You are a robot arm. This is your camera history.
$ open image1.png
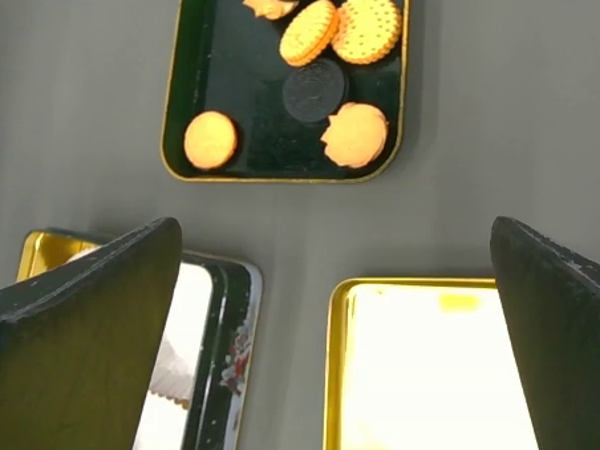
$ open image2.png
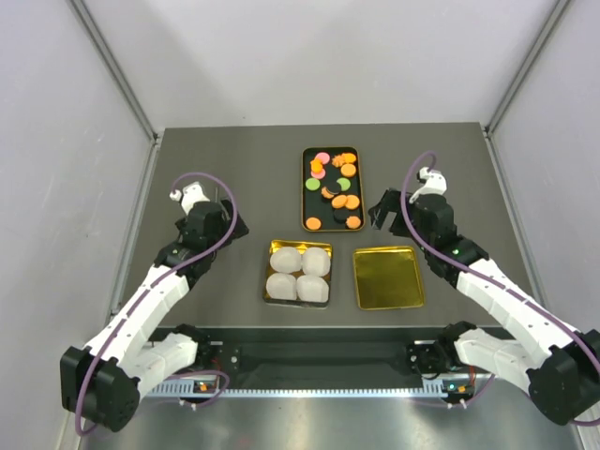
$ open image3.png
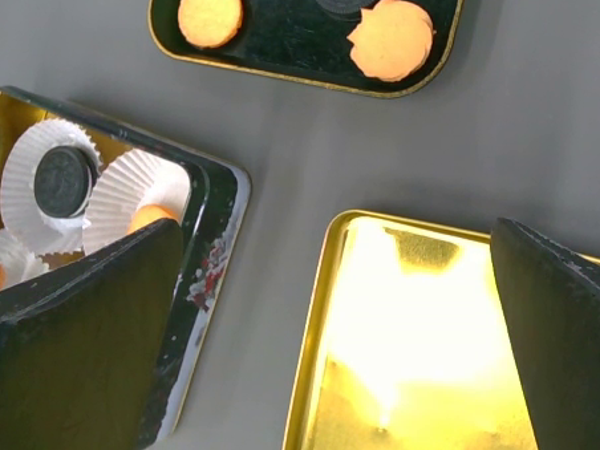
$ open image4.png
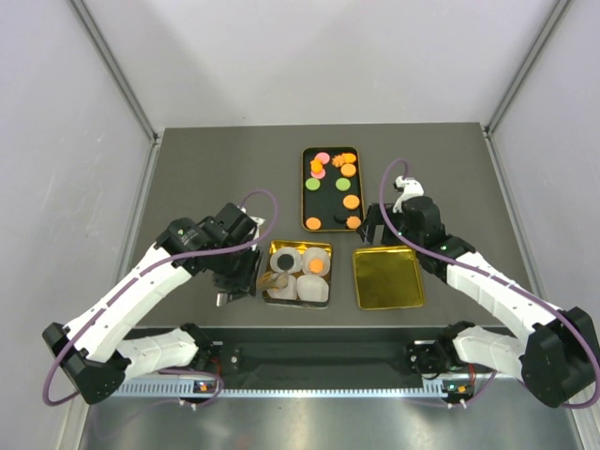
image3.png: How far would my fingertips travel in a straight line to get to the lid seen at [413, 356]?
around 140 mm
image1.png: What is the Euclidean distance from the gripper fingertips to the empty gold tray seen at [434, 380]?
around 186 mm
